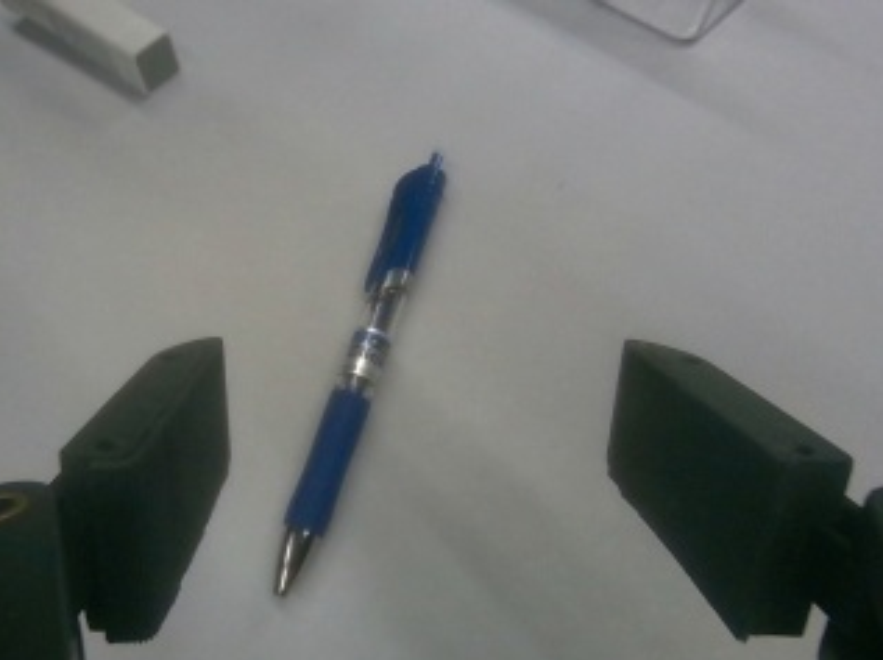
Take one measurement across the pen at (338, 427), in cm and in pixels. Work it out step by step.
True size ≈ 13.7 cm
Opposite edges: (282, 593), (427, 166)
Size in the image = √((427 - 282)² + (593 - 166)²) = 451 px
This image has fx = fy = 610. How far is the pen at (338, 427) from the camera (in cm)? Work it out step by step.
Depth = focal length × true size / size in the image = 610 × 13.7 / 451 = 18.5 cm
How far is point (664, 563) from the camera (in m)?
0.151
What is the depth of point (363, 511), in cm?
16.0
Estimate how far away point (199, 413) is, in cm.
8.5
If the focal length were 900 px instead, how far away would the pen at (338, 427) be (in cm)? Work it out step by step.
Depth = focal length × true size / size in the image = 900 × 13.7 / 451 = 27.3 cm
